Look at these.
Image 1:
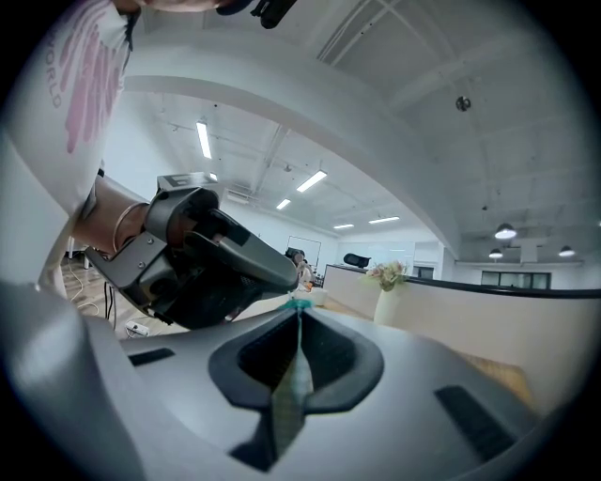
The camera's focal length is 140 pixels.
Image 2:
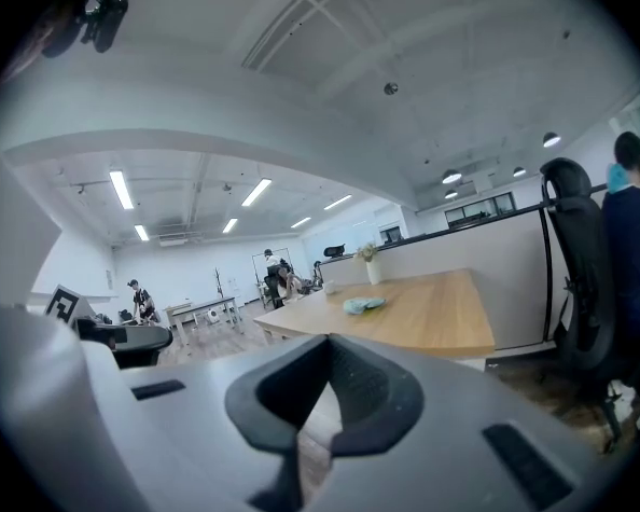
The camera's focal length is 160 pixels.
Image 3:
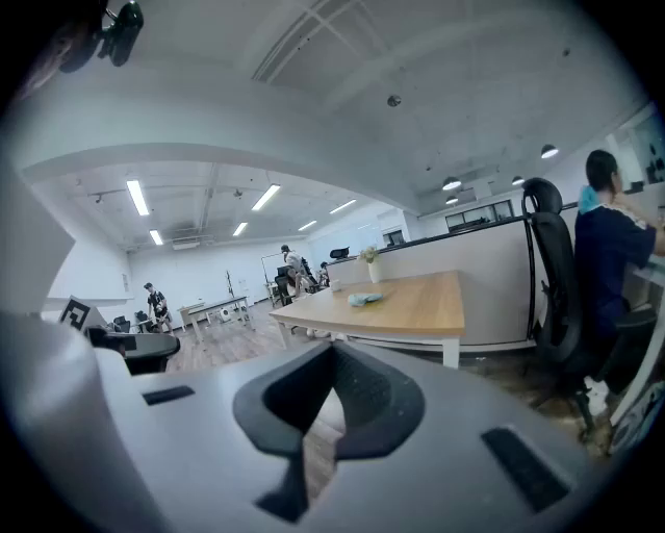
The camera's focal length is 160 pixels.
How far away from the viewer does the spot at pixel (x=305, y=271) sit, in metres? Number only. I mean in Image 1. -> 2.07
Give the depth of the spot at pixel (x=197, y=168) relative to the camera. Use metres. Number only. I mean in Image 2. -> 2.52
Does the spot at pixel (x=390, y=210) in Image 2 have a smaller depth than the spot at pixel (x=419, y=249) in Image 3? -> No
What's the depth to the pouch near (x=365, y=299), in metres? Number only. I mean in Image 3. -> 0.81
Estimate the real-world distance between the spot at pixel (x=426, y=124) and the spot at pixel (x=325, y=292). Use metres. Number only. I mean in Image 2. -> 4.18
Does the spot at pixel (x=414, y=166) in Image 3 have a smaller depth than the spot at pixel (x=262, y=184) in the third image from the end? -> Yes
